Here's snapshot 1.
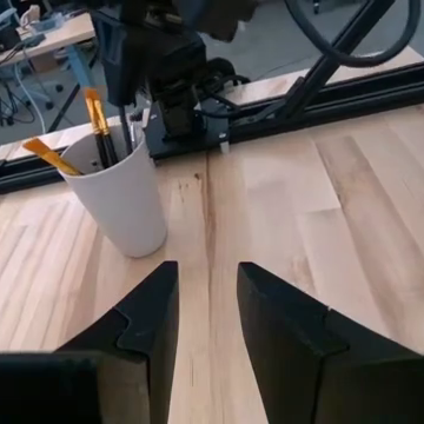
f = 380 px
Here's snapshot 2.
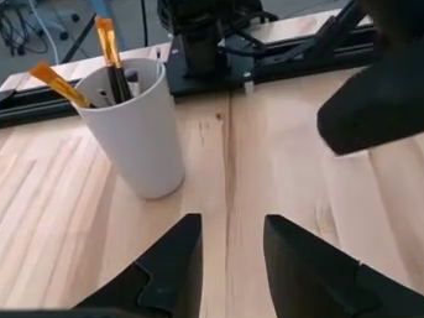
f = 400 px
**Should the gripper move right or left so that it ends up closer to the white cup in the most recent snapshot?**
Left.

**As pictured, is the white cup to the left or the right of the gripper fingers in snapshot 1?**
Left.

